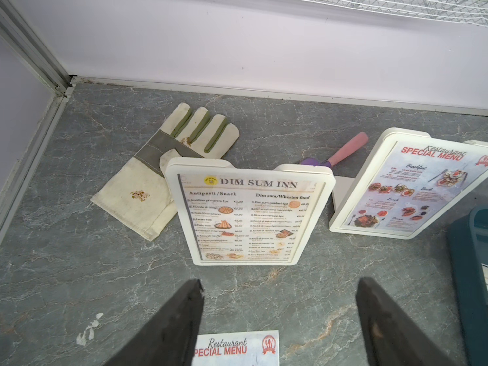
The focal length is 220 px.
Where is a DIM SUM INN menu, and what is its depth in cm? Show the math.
Location: (249, 215)
Endpoints: (179, 214), (319, 214)
Span in the image = 319 − 179 = 140 px
True span ≈ 16.6 cm
Depth = focal length × true span ÷ span in the image = 220 × 16.6 ÷ 140 = 26.1 cm
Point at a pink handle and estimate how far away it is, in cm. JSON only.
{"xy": [356, 142], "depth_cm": 47.6}
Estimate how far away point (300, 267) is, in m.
0.382
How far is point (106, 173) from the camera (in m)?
0.401
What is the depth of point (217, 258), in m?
0.342
